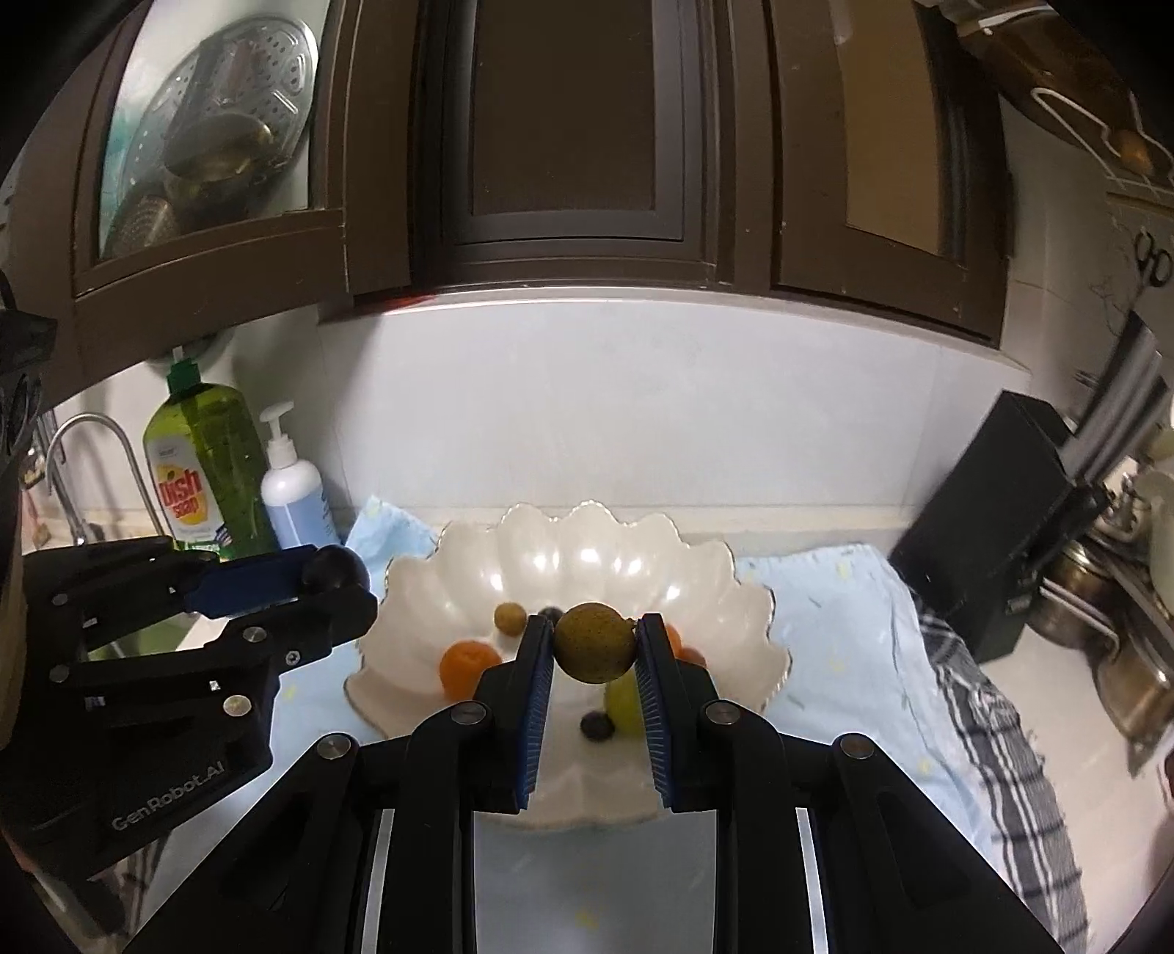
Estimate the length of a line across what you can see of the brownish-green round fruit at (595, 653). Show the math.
Actual size: about 2.2 cm
Endpoints: (595, 602), (595, 683)
Size in pixels = 683 - 602 = 81 px
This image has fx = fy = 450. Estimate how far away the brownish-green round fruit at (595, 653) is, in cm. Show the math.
Depth = focal length * actual size / size in pixels = 450 * 2.2 / 81 = 12.2 cm
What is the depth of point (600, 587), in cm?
38.3
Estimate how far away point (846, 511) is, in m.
0.428
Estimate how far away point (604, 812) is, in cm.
17.8
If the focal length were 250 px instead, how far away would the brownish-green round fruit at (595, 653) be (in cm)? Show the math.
Depth = focal length * actual size / size in pixels = 250 * 2.2 / 81 = 6.8 cm
